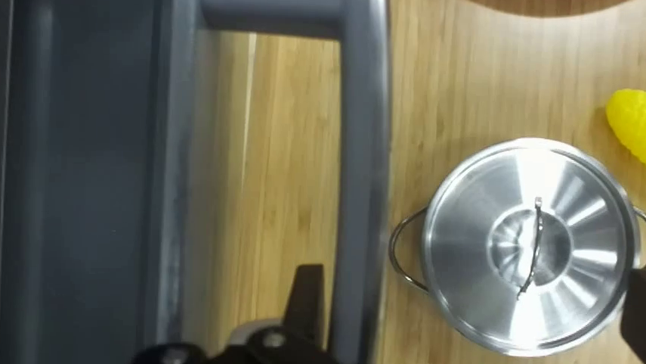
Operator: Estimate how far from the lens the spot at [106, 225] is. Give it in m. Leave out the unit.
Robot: 0.321
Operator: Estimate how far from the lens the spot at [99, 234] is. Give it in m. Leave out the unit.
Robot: 0.322
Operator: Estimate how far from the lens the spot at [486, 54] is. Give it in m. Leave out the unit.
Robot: 0.368
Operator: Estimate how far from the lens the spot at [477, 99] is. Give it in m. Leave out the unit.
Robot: 0.367
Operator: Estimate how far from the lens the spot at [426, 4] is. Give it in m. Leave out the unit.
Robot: 0.375
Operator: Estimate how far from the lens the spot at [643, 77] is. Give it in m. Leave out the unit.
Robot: 0.354
